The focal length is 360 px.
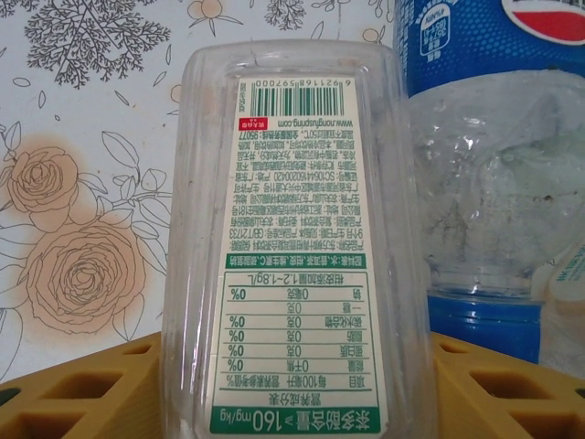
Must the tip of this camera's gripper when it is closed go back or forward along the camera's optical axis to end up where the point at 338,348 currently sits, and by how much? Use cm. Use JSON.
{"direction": "back", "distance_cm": 3.0}

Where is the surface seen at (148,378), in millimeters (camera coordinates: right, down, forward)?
(-28, 31, 70)

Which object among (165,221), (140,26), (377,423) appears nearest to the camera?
(377,423)

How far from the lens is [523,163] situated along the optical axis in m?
0.09

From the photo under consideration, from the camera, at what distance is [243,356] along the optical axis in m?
0.06

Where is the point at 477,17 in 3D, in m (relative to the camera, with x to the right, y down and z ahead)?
(0.045, -0.049, 0.087)

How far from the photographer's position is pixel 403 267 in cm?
7.1

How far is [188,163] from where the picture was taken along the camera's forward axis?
0.251 feet

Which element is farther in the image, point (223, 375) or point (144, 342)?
point (144, 342)

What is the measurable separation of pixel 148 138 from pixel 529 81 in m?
0.12

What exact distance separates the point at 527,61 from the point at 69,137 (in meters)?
0.15

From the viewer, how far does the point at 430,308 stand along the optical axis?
0.10 meters

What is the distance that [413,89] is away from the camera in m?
0.10

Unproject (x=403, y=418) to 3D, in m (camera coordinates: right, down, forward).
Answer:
(0.019, 0.035, 0.063)

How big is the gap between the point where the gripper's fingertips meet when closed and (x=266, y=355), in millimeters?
33

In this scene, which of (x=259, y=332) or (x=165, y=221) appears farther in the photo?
(x=165, y=221)

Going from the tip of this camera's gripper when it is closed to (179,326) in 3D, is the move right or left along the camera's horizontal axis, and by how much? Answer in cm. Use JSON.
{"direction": "left", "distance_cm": 2.2}

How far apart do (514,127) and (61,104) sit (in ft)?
0.52

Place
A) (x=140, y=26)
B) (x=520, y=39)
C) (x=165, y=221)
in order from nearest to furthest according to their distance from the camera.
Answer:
1. (x=520, y=39)
2. (x=165, y=221)
3. (x=140, y=26)

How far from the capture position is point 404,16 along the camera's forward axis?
106mm

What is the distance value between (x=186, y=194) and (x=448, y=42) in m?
0.07

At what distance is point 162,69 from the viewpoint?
0.483 feet

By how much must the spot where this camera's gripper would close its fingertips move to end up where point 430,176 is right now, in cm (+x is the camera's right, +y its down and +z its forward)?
(3.5, -4.5, 0.0)

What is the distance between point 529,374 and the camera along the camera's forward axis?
69 millimetres

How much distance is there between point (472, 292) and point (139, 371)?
83mm

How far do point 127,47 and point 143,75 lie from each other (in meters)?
0.02
